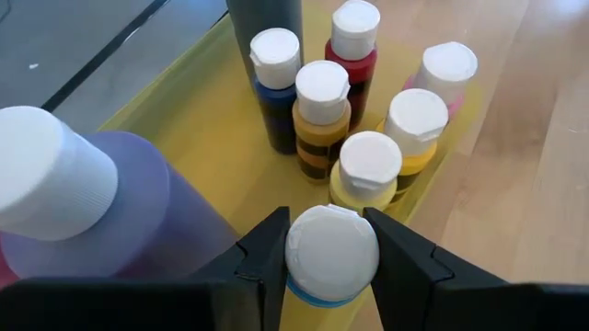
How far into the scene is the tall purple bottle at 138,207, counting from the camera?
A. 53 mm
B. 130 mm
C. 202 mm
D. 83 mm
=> D
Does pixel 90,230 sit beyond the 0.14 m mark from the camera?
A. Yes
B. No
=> B
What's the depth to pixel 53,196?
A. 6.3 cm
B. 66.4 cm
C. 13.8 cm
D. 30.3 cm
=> A
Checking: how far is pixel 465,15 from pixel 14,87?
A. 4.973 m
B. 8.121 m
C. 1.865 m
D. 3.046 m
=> C
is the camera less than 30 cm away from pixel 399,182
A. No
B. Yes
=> B
